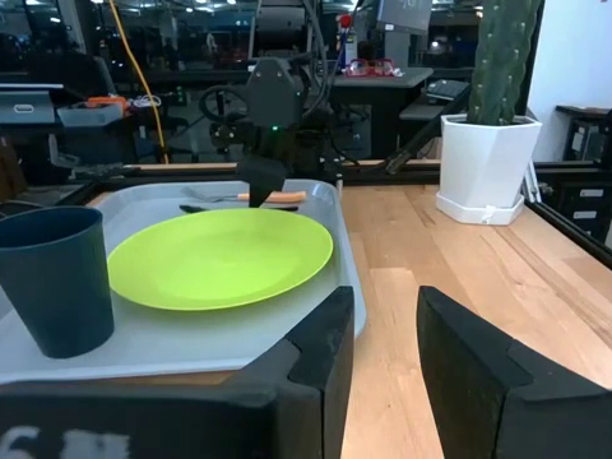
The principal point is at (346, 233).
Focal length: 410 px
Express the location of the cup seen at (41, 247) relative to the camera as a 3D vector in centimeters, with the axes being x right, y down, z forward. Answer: (-21.0, 1.0, 28.1)
